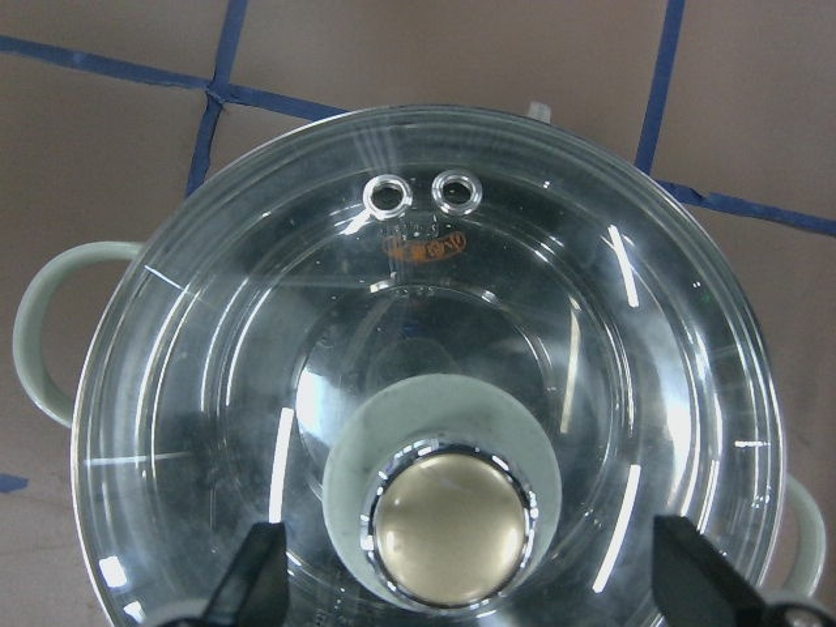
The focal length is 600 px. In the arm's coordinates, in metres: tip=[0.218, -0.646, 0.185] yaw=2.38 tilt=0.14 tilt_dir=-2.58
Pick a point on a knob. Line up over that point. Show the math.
Knob: pixel (452, 525)
Going straight down, the gripper lands at: (466, 536)
Gap right in the picture ≈ -0.005 m
Gap up in the picture ≈ 0.008 m
Picture right, in the arm's axes = (cos(yaw), sin(yaw)) = (cos(2.38), sin(2.38)) = (-0.724, 0.690)
Picture up, in the arm's axes = (-sin(yaw), cos(yaw)) = (-0.690, -0.724)
Move = gap right × picture right + gap up × picture up = -0.005 × (-0.724, 0.690) + 0.008 × (-0.690, -0.724) = (-0.002, -0.009) m
New position = tip + move = (0.218, -0.646) + (-0.002, -0.009) = (0.216, -0.655) m
Distance to move = √((-0.002)² + (-0.009)²) = 0.009 m
Lined up already (within 0.02 m)? 0.009 < 0.02, so yes
